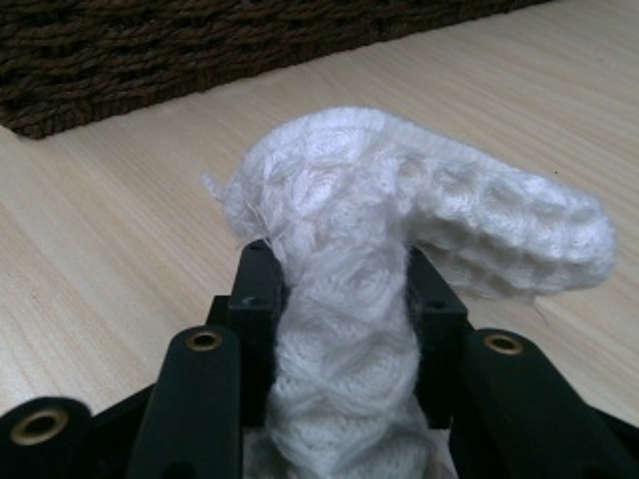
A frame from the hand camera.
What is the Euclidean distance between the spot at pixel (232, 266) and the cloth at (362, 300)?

The 3D distance between the spot at pixel (232, 266) and the cloth at (362, 300) comes to 93 mm.

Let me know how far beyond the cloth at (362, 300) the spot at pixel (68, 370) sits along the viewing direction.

Behind the cloth at (362, 300), at a greater camera distance, sits the spot at pixel (68, 370), by 57 mm.

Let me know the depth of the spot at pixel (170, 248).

From the lens, the spot at pixel (170, 248) is about 159 mm away.

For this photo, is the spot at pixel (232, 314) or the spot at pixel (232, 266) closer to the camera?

Of the spot at pixel (232, 314) and the spot at pixel (232, 266), the shallower in depth is the spot at pixel (232, 314).

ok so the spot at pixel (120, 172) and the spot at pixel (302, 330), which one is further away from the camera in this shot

Comparing how far the spot at pixel (120, 172) and the spot at pixel (302, 330) are from the camera, the farther is the spot at pixel (120, 172).

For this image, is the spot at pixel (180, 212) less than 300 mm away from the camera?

Yes.

